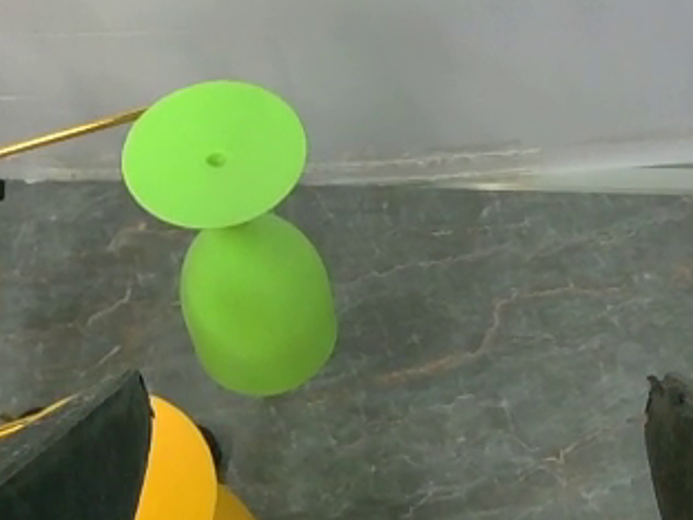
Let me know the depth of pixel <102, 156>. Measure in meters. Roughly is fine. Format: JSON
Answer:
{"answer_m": 0.70}
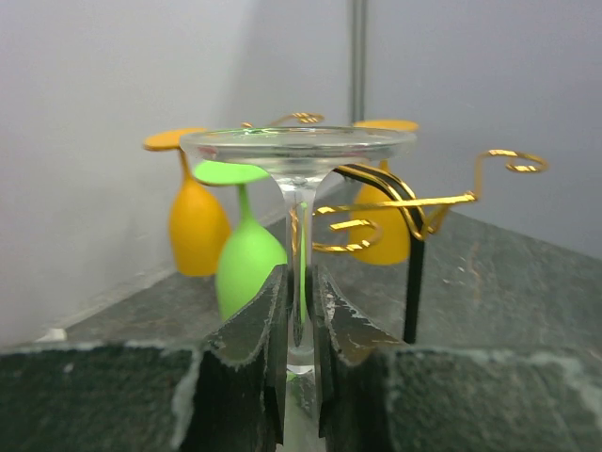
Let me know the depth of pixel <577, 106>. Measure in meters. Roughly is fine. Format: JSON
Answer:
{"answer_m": 0.63}
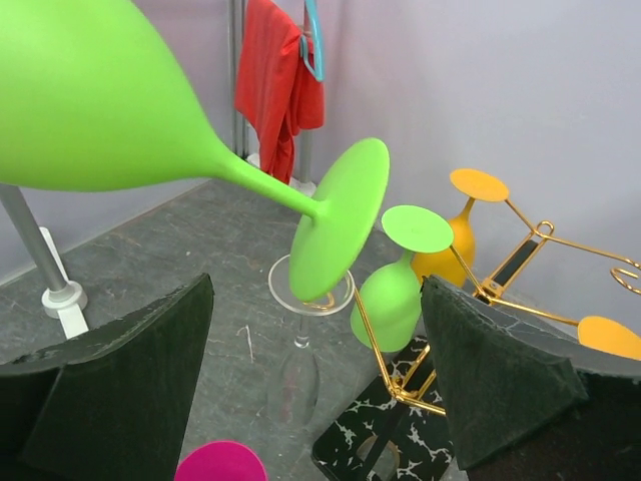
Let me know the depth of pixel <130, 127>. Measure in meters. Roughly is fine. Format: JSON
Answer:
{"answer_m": 0.12}
